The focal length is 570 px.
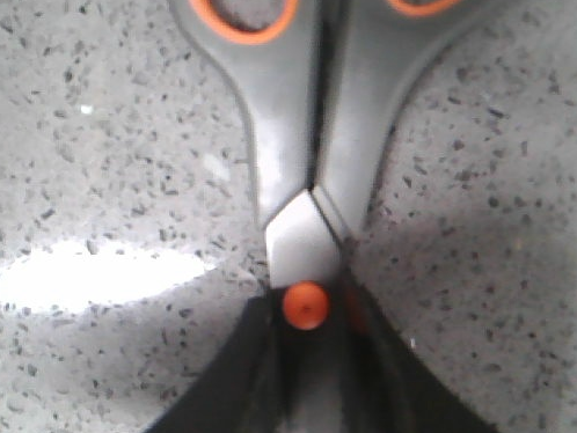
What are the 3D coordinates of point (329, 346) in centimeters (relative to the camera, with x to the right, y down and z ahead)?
(0.8, 2.6, 11.6)

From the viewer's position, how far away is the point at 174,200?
12.5 centimetres

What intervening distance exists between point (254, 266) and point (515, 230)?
5.7 centimetres

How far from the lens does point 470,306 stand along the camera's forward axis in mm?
126

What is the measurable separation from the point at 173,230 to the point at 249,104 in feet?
0.110

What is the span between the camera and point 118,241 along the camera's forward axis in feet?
0.415

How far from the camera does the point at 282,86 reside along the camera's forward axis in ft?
0.368

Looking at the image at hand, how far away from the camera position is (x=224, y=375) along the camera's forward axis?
85mm

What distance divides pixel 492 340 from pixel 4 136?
0.115 meters

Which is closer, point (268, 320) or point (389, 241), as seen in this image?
point (268, 320)

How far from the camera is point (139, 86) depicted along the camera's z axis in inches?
4.81

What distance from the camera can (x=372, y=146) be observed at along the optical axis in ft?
0.382

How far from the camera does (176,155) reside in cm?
12.4

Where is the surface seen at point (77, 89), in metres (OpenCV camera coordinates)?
(-0.045, -0.027, 0.123)

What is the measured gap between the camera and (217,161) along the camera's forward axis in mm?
124

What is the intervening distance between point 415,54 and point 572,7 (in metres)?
0.038

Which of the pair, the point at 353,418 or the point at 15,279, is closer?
the point at 353,418

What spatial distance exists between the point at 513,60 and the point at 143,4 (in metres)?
0.080

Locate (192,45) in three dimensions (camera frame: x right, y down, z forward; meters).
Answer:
(-0.019, -0.034, 0.113)

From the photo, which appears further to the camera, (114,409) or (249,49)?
(114,409)

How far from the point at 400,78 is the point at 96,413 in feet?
0.322
